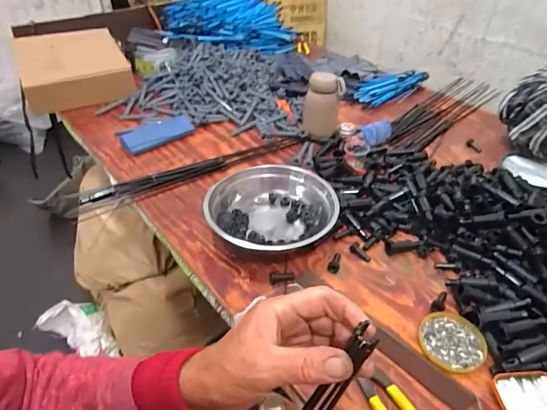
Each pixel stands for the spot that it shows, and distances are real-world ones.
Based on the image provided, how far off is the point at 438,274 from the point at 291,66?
74.2cm

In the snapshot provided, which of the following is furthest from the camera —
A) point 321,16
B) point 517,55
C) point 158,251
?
point 321,16

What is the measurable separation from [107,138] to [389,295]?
2.368 ft

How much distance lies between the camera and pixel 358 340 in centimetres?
26.0

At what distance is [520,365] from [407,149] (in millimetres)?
524

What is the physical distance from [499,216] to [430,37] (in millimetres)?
1689

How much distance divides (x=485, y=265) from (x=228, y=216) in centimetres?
43.7

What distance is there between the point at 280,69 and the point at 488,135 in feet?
1.911

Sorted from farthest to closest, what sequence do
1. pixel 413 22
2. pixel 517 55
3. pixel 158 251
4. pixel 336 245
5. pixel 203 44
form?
1. pixel 413 22
2. pixel 517 55
3. pixel 203 44
4. pixel 158 251
5. pixel 336 245

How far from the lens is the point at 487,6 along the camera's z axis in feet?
5.715

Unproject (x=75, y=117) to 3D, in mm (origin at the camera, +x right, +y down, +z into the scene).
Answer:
(-515, -227, 1021)

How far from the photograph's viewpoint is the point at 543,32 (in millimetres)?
1619

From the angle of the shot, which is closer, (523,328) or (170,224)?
(523,328)

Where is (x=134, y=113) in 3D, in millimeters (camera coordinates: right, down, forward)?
(-368, -243, 1044)

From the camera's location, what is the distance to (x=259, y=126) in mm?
968

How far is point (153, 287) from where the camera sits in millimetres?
1080

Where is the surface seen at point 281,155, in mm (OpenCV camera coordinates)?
(18, -111, 884)

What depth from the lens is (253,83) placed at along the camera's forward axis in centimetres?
108.0

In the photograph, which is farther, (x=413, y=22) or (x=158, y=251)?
(x=413, y=22)

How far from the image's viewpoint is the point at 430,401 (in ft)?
1.561

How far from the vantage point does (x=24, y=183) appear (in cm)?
207.6

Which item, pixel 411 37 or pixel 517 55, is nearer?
pixel 517 55

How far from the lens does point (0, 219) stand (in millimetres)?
1882
